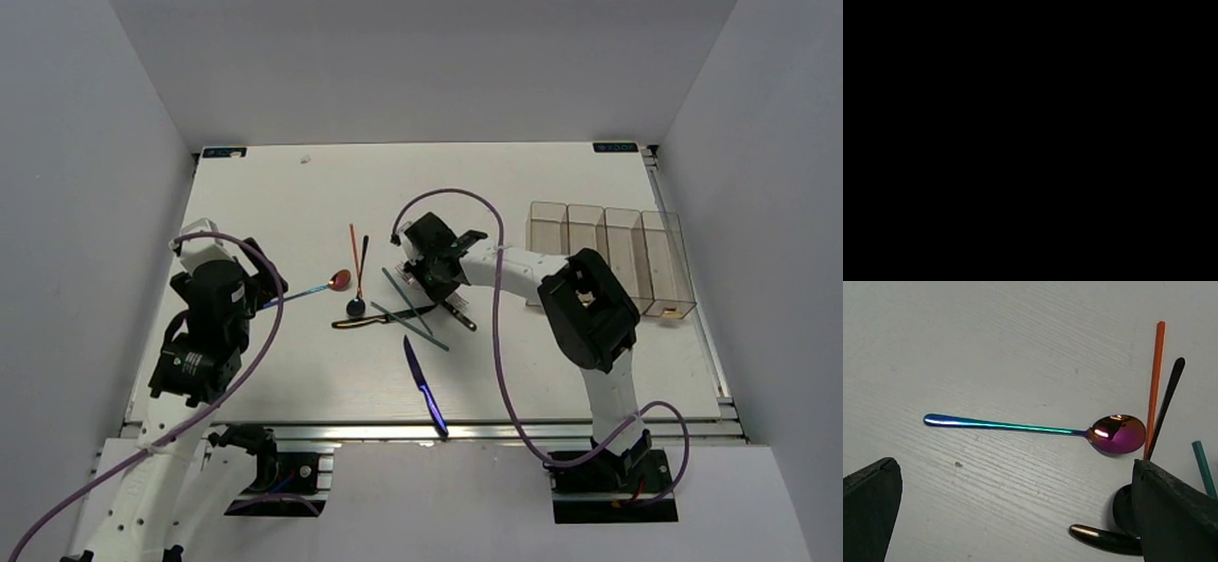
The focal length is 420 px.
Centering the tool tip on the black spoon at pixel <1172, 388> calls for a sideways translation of 15.9 cm right.
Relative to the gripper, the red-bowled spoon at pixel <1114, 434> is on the right.
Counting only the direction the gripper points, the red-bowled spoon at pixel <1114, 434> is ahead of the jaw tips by 16.0 cm.
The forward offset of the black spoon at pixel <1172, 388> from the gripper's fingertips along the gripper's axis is 23.3 cm.
